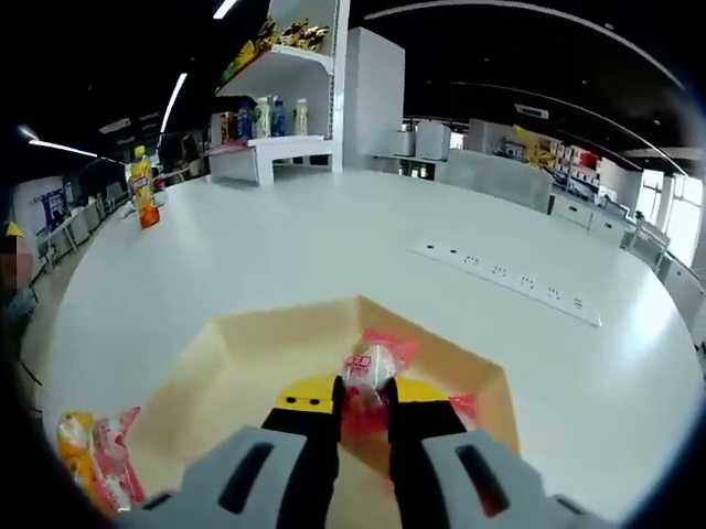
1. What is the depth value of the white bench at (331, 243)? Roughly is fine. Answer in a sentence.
As far as I can tell, the white bench at (331, 243) is 32 centimetres from the camera.
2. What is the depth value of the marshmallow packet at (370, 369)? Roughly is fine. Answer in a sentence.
As far as I can tell, the marshmallow packet at (370, 369) is 11 centimetres from the camera.
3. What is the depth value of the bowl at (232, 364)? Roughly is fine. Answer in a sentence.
As far as I can tell, the bowl at (232, 364) is 13 centimetres from the camera.
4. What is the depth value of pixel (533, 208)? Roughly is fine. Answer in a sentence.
As far as I can tell, pixel (533, 208) is 67 centimetres from the camera.
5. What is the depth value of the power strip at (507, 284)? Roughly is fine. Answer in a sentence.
As far as I can tell, the power strip at (507, 284) is 24 centimetres from the camera.
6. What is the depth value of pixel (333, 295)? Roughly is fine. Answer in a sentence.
As far as I can tell, pixel (333, 295) is 22 centimetres from the camera.
